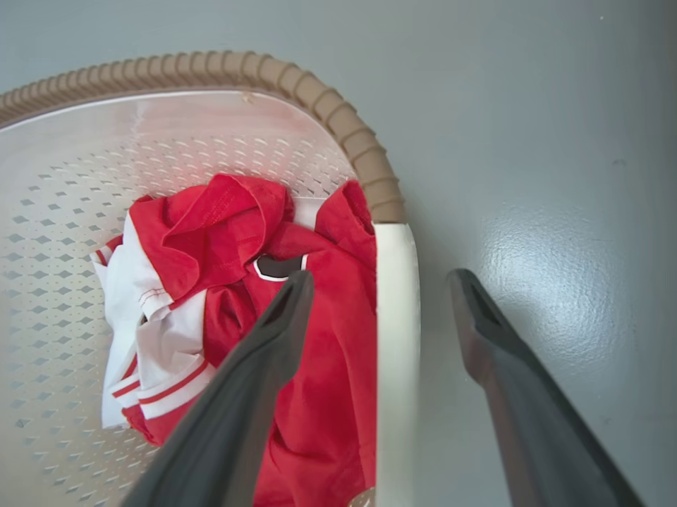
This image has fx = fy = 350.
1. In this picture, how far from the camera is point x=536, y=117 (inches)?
8.2 inches
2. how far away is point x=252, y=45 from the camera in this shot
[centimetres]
30.1 centimetres
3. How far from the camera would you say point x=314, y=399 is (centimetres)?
15.6 centimetres
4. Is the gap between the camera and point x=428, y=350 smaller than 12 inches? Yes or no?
yes
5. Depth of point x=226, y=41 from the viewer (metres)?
0.312 metres
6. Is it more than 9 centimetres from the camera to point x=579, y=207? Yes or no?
yes
